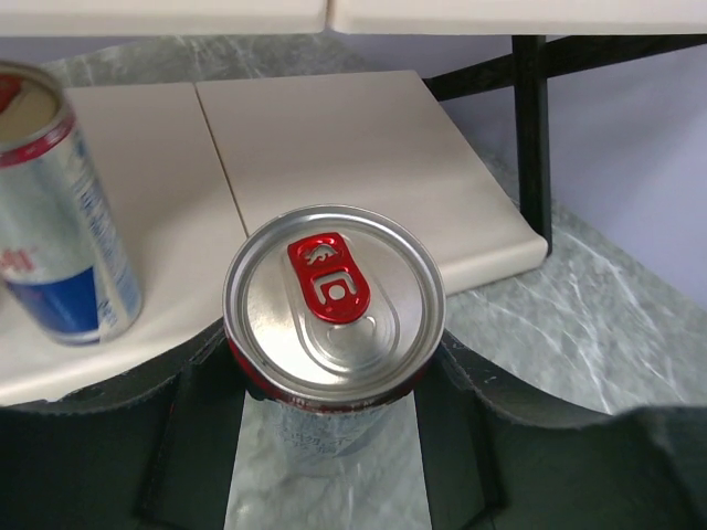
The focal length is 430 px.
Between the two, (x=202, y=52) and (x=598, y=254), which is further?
(x=202, y=52)

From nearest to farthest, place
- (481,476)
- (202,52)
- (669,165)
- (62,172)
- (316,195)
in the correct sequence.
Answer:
(481,476) < (62,172) < (316,195) < (669,165) < (202,52)

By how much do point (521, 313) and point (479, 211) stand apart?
90 mm

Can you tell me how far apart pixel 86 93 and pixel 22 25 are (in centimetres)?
31.6

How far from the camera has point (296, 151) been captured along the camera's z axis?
0.355m

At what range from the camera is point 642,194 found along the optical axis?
1.335ft

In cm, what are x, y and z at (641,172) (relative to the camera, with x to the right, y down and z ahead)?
(26.9, -8.9, 39.8)

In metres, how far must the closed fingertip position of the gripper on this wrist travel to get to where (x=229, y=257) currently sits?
0.156

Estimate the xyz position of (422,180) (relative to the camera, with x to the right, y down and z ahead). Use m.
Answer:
(0.060, -0.074, 0.368)

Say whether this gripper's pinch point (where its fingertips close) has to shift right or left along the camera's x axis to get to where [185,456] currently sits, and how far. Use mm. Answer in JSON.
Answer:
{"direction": "left", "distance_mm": 27}

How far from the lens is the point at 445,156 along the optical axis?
0.394m

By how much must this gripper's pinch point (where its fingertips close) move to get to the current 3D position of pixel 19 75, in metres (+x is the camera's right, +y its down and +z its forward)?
(-0.113, -0.086, 0.003)

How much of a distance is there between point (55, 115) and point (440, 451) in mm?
161

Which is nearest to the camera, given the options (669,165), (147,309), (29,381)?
(29,381)

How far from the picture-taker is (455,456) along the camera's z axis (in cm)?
8.5

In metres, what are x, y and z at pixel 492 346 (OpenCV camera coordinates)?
(0.104, 0.058, 0.320)

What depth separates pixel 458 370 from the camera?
0.302 feet

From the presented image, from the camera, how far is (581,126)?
1.358ft

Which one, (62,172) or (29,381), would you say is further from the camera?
(29,381)

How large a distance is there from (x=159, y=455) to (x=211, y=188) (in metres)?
0.266

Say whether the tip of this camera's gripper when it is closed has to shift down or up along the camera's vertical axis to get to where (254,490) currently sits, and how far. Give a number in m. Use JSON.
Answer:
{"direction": "down", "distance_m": 0.104}

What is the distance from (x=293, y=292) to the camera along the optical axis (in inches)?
3.99

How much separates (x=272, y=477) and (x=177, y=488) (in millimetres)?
176

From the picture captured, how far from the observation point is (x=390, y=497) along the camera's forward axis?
0.811 feet

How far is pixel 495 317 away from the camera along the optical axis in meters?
0.337

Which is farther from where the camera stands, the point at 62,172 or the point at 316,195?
the point at 316,195

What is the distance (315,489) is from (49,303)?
166 mm
